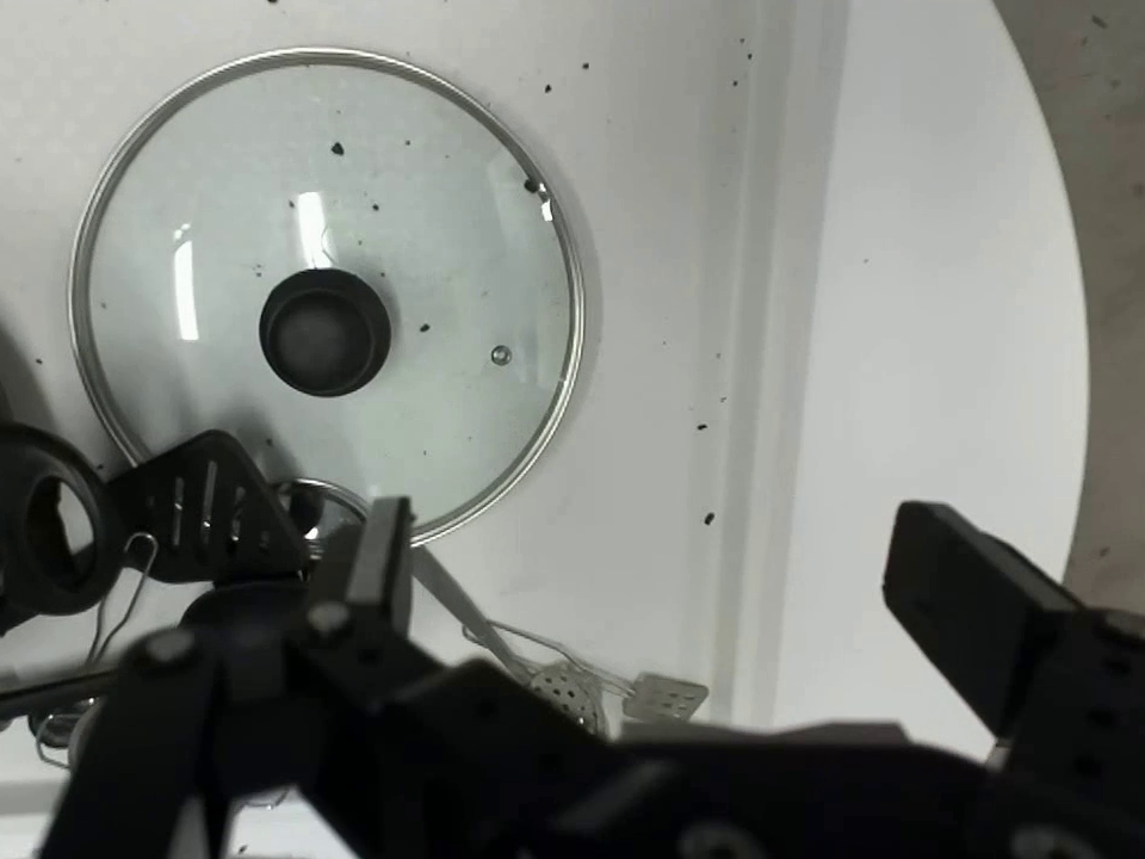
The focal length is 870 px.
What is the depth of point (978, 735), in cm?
52.1
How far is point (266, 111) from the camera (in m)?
0.399
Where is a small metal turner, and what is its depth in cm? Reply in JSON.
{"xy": [667, 698], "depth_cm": 50.0}
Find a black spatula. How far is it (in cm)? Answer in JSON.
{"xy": [200, 514], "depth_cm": 42.4}
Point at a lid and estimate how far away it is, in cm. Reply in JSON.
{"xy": [344, 253], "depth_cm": 41.8}
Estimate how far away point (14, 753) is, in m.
0.497
